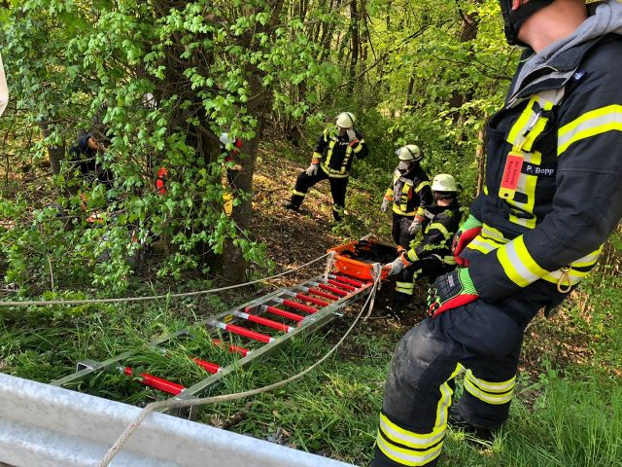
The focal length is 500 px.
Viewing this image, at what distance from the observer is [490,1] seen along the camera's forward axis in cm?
555

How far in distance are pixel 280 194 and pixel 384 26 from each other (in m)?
4.81

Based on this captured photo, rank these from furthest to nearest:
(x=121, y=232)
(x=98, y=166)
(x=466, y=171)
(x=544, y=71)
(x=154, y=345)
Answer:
(x=466, y=171)
(x=98, y=166)
(x=121, y=232)
(x=154, y=345)
(x=544, y=71)

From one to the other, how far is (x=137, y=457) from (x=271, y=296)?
2.92 meters

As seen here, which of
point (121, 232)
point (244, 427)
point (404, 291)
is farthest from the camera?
point (404, 291)

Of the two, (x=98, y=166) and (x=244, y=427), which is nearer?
(x=244, y=427)

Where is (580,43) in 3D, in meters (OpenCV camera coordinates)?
(0.95, -0.67, 1.77)

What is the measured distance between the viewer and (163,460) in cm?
156

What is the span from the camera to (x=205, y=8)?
11.2 feet

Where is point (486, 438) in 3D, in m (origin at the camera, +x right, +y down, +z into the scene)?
(0.96, 1.11, 2.72)

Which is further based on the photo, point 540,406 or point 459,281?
point 540,406

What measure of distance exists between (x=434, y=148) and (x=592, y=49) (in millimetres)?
7405

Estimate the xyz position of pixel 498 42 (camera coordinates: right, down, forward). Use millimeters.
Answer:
(2125, -2169, 5684)

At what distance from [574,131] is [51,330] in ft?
10.5

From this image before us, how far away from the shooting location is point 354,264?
18.2 feet

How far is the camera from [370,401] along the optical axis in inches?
120

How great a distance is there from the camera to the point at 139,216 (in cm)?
376

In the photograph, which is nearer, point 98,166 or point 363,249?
point 98,166

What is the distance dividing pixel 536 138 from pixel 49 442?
6.54 ft

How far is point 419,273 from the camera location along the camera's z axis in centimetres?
576

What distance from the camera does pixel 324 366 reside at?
3623 mm

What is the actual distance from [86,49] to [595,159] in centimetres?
315

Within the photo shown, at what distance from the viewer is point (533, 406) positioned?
3365mm
